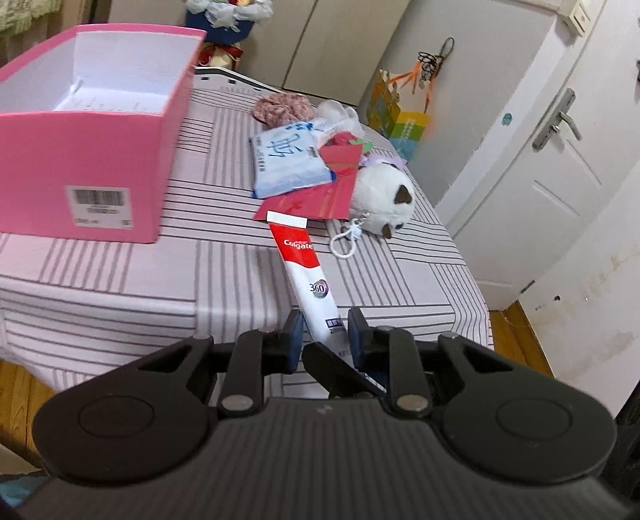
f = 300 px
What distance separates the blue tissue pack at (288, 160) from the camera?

30.9 centimeters

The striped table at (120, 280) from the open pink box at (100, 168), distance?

8.0 centimeters

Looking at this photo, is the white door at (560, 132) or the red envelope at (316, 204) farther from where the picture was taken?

the white door

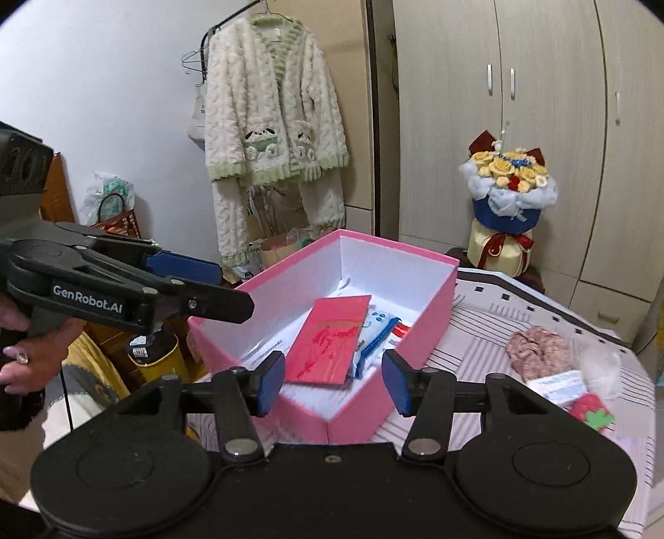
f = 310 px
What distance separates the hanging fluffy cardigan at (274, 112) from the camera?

92.7 centimeters

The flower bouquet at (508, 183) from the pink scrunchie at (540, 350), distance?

46.4 centimeters

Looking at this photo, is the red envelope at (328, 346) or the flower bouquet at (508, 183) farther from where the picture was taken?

the flower bouquet

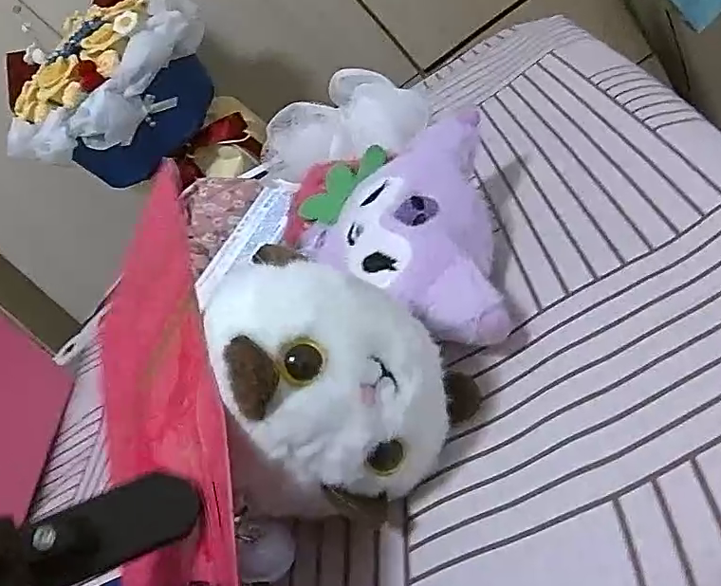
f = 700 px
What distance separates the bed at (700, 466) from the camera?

13.7 centimeters

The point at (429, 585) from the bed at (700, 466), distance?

7.0 centimeters

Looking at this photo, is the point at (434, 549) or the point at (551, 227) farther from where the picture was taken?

the point at (551, 227)

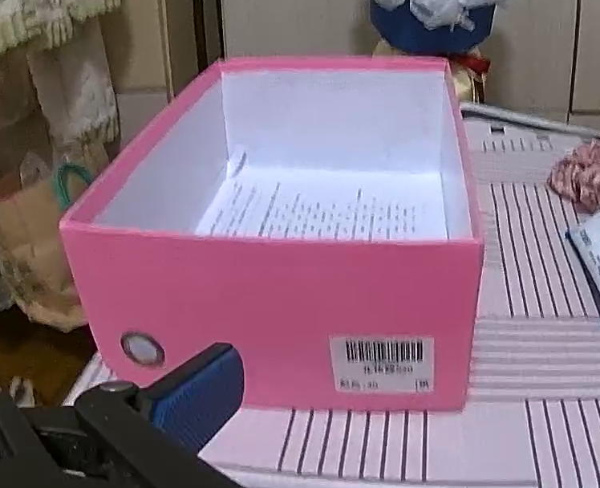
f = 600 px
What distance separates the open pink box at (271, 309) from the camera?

28.2 centimeters

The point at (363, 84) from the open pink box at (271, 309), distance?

28.2 centimeters

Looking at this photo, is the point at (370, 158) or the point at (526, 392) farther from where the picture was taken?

the point at (370, 158)

